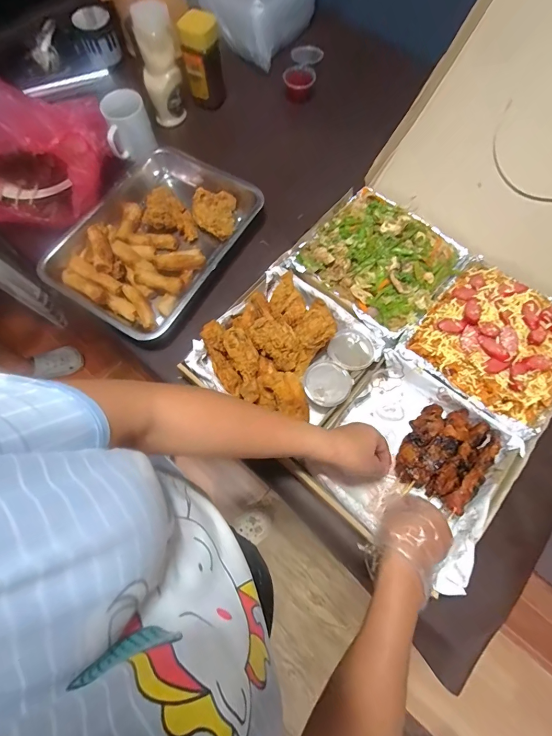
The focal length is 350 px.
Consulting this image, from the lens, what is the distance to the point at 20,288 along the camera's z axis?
123.7cm

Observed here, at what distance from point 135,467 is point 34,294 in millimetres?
1349

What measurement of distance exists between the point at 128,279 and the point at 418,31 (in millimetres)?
1016

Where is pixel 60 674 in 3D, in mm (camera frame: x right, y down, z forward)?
(-97, 138, 158)

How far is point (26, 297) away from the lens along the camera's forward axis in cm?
127.4

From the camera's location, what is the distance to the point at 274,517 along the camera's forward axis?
4.058 ft

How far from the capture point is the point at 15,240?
108.0 cm

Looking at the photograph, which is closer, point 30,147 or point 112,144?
point 30,147

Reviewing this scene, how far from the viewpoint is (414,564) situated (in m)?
0.352

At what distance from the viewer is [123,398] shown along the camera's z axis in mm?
292

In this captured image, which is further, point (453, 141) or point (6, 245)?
point (6, 245)

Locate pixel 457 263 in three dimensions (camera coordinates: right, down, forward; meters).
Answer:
(0.304, -0.175, 0.588)

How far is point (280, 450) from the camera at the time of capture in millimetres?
381

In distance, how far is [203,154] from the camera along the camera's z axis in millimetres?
876

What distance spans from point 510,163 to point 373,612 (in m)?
0.718

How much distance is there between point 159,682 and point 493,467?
476mm

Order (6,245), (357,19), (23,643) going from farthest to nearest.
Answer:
1. (6,245)
2. (357,19)
3. (23,643)

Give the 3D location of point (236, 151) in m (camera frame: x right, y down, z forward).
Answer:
(-0.108, -0.591, 0.960)

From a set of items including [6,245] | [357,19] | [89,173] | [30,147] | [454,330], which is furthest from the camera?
[6,245]

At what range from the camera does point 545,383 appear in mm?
494

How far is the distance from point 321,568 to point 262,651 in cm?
98.9

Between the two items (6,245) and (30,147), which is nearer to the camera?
(30,147)

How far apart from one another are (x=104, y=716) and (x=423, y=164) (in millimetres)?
806
